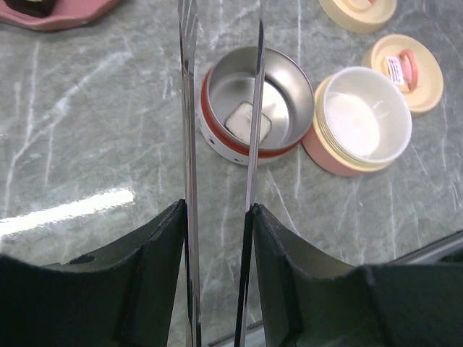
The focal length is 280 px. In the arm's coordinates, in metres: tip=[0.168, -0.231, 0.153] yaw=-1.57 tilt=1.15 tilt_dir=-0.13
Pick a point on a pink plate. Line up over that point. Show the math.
Pink plate: pixel (71, 14)
Where the gripper would land: (185, 226)
Offset right in the image ≈ -0.132 m
Offset up in the image ≈ 0.214 m
Image right, in the arm's axes = (cos(yaw), sin(yaw)) = (cos(-1.57), sin(-1.57)) = (0.001, -1.000)
Image up, in the arm's axes = (-sin(yaw), cos(yaw)) = (1.000, 0.001)
Move = offset right × image right + offset up × image up = -0.132 × (0.001, -1.000) + 0.214 × (1.000, 0.001) = (0.214, 0.132) m
Target = tip + move = (0.168, -0.231) + (0.214, 0.132) = (0.382, -0.099) m
Length of the move = √(0.214² + 0.132²) = 0.251 m
Lined up before moving (within 0.02 m)? 0.251 ≥ 0.02, so no
